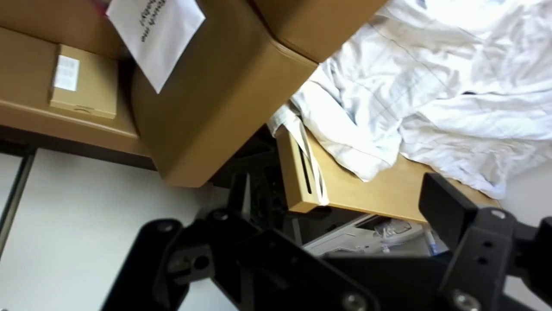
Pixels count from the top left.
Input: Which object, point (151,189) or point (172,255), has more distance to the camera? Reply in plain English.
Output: I think point (151,189).
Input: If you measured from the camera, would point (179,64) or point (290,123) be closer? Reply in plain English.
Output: Point (179,64) is nearer the lens.
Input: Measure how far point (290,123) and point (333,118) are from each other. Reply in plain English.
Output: Somewhere around 13.1 cm.
